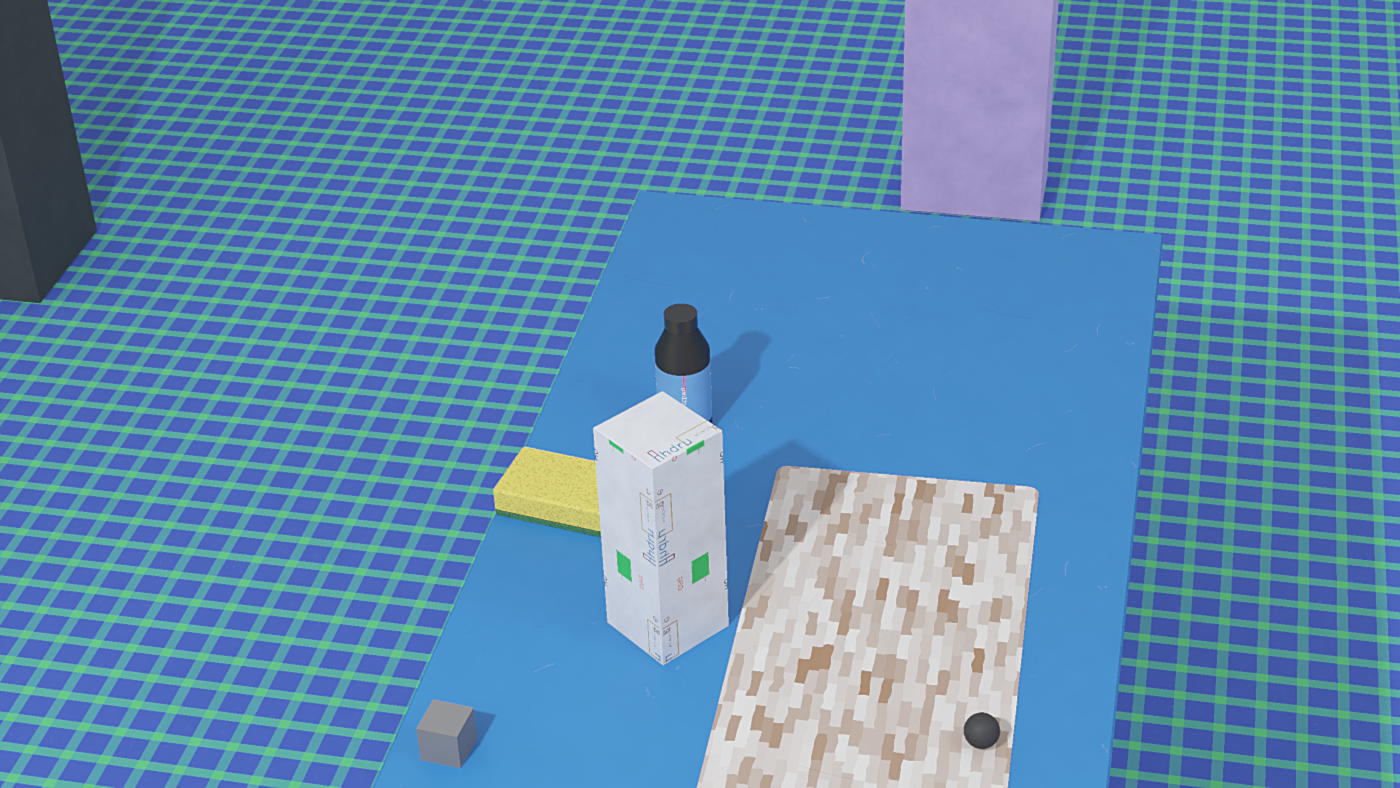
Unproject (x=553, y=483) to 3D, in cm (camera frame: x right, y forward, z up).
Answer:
(-12.7, 202.5, -7.8)

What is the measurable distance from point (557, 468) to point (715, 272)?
38.0cm

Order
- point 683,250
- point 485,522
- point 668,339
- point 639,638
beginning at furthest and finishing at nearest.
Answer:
point 485,522 → point 683,250 → point 668,339 → point 639,638

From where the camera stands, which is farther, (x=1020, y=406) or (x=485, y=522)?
(x=485, y=522)

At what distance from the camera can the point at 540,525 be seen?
2025mm

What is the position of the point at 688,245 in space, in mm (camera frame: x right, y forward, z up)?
(-12, 2384, 152)

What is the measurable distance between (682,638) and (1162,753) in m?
0.952

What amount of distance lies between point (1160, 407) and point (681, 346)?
4.192ft

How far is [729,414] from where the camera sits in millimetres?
2147

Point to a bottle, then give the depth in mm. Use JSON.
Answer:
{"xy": [684, 360], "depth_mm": 2061}

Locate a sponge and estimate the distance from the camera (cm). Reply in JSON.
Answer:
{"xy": [550, 491], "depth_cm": 201.6}

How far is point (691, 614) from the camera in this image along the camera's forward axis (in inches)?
73.62

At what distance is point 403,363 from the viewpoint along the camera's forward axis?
10.840 ft

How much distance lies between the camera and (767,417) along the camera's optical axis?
214.1cm

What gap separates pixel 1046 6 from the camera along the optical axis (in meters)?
3.340

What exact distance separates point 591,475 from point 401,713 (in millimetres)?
799

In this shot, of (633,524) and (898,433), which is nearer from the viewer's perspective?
(633,524)

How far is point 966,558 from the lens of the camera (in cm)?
196.9

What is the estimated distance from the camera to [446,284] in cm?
346.6
